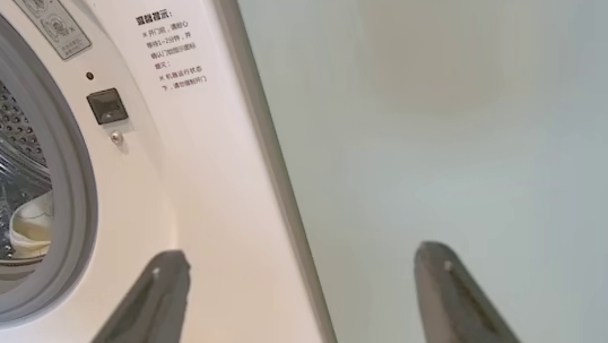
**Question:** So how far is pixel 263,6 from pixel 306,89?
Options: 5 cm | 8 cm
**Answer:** 5 cm

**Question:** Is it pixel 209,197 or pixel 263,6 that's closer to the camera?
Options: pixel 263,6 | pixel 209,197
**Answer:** pixel 263,6

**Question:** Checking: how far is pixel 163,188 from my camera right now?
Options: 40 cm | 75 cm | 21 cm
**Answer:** 40 cm

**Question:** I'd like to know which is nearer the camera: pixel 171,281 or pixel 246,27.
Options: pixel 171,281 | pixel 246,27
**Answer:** pixel 171,281

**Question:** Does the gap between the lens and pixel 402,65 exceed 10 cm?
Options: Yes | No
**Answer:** Yes

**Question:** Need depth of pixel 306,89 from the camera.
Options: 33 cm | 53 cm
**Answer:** 33 cm

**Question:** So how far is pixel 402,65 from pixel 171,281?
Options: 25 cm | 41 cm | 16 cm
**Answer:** 25 cm

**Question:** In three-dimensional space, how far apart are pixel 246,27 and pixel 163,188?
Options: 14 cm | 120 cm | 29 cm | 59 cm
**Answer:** 14 cm

